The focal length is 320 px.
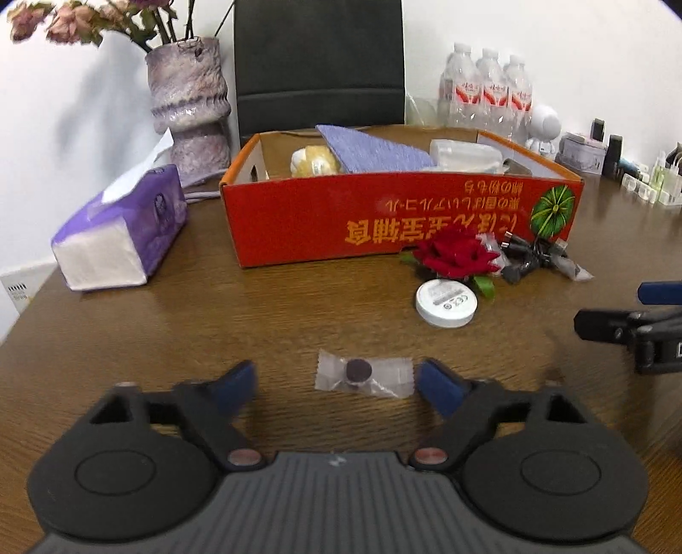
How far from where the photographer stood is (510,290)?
0.21 meters

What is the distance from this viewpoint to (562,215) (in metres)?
0.25

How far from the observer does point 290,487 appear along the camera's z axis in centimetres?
5.0

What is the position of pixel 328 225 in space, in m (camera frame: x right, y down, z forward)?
(-0.007, -0.044, 0.230)

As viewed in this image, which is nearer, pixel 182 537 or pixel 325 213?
pixel 182 537

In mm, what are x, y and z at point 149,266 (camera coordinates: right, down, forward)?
(-160, -17, 236)

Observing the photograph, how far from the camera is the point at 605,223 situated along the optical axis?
31.8cm

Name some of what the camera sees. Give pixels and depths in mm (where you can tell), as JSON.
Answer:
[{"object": "small clear sachet", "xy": [365, 377]}, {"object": "wooden table", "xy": [277, 310], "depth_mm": 207}, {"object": "red cardboard box", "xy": [396, 217], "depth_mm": 232}]

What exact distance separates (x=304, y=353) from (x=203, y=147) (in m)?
0.41

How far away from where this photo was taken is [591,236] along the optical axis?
0.932ft

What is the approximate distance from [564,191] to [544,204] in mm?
27

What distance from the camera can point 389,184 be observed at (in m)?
0.21

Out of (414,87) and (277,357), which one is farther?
(414,87)

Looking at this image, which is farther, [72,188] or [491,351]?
[72,188]

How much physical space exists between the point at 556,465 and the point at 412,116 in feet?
1.89

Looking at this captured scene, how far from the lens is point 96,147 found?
0.48 metres

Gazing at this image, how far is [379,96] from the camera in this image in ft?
1.34

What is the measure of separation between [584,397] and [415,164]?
0.27 meters
